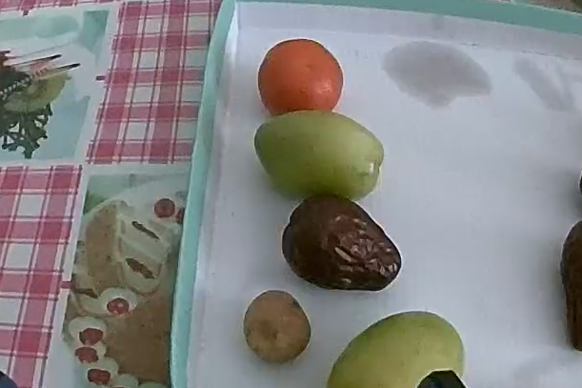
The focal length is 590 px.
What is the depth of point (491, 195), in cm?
24.4
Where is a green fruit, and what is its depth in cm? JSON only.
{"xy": [318, 154], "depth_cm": 22.1}
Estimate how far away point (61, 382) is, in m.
0.212
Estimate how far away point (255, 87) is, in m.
0.286
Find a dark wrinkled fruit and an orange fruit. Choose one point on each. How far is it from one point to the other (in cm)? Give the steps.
Dark wrinkled fruit: at (340, 247), depth ≈ 20.7 cm
Orange fruit: at (299, 78), depth ≈ 24.7 cm
Gap across the image ≈ 7.2 cm
Depth gap = 24.7 - 20.7 = 4.0 cm
Total distance = √(gap across the image² + depth gap²) = √(7.2² + 4.0²) = 8.2 cm
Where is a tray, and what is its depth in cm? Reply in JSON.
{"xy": [492, 26], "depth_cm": 29.0}
